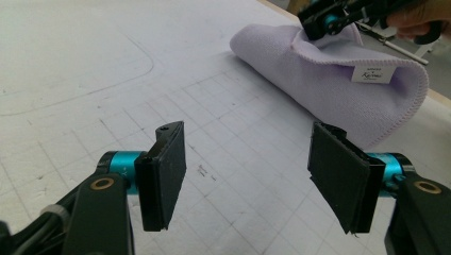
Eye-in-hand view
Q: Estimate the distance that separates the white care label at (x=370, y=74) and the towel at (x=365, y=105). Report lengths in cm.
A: 2.5 centimeters.
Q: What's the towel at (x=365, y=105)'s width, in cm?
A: 10.0 centimeters.
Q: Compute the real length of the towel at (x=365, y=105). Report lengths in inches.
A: 6.3 inches.
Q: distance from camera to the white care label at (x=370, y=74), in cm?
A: 18.8 centimeters.
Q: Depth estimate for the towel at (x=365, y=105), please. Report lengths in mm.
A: 192 millimeters.
